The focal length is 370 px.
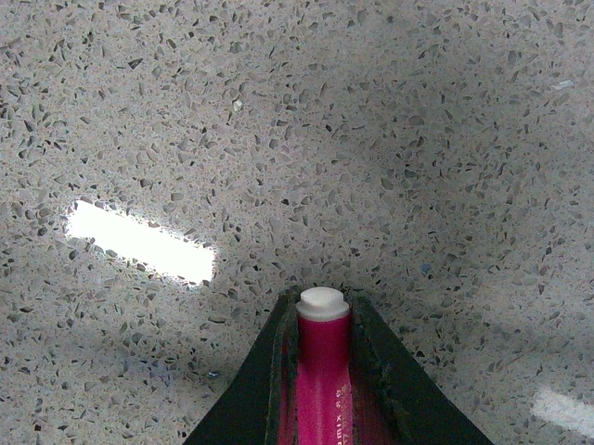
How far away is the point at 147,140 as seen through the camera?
0.09 metres

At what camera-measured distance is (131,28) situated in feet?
0.29

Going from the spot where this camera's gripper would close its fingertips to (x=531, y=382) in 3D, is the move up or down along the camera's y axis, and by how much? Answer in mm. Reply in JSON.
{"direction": "down", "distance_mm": 24}

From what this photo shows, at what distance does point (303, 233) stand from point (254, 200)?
15 millimetres

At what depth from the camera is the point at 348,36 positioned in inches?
3.71

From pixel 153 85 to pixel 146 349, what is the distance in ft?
0.22

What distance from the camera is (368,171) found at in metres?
0.10

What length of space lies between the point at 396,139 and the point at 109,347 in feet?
0.31

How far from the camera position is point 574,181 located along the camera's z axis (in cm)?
10.5

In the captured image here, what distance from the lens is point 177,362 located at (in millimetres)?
98

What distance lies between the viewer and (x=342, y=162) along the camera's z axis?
9.7cm

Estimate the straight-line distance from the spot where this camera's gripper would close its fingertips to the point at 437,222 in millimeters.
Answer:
39

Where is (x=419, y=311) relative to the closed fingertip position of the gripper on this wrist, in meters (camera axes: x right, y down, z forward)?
(0.026, 0.001, 0.003)

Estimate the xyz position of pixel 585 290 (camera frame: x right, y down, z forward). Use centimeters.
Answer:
(8.5, 1.9, 10.8)

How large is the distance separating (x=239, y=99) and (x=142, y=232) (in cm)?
4.2

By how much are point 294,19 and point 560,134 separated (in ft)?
0.26

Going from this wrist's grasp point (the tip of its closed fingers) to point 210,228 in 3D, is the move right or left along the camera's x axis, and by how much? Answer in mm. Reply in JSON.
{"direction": "left", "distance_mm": 30}

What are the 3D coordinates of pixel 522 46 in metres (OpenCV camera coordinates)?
(0.061, -0.049, 0.100)

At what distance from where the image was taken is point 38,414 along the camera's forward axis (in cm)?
9.6

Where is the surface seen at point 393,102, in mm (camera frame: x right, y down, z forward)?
(25, -33, 97)

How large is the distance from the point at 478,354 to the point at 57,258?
0.12 metres

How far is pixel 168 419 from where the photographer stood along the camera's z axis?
3.91 inches
